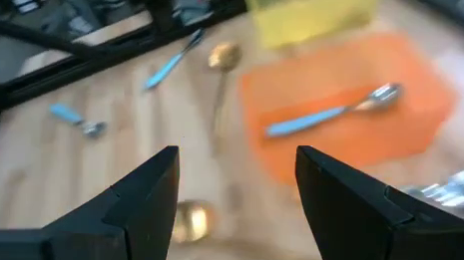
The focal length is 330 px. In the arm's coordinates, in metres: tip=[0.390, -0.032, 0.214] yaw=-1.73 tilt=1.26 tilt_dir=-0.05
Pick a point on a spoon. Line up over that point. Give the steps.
Spoon: at (383, 96)
Spot straight below the gripper: below the image
Offset right in the image ≈ 0.125 m
Offset up in the image ≈ 0.212 m
Image right, in the arm's axes = (cos(yaw), sin(yaw)) = (cos(-1.73), sin(-1.73)) = (-0.159, -0.987)
Image up, in the arm's axes = (-sin(yaw), cos(yaw)) = (0.987, -0.159)
Move = offset right × image right + offset up × image up = 0.125 × (-0.159, -0.987) + 0.212 × (0.987, -0.159) = (0.189, -0.157) m
Target = tip + move = (0.390, -0.032) + (0.189, -0.157) = (0.579, -0.189) m
Distance to move = √(0.189² + (-0.157)²) = 0.246 m
Lined up before the move (within 0.02 m)? 0.246 ≥ 0.02, so no
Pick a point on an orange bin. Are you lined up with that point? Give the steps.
Orange bin: at (319, 81)
Spot straight below the gripper: below the image
Offset right in the image ≈ 0.068 m
Offset up in the image ≈ 0.264 m
Image right, in the arm's axes = (cos(yaw), sin(yaw)) = (cos(-1.73), sin(-1.73)) = (-0.159, -0.987)
Image up, in the arm's axes = (-sin(yaw), cos(yaw)) = (0.987, -0.159)
Move = offset right × image right + offset up × image up = 0.068 × (-0.159, -0.987) + 0.264 × (0.987, -0.159) = (0.250, -0.109) m
Target = tip + move = (0.390, -0.032) + (0.250, -0.109) = (0.640, -0.141) m
Distance to move = √(0.250² + (-0.109)²) = 0.273 m
Lined up (within 0.02 m)? 0.273 ≥ 0.02, so no
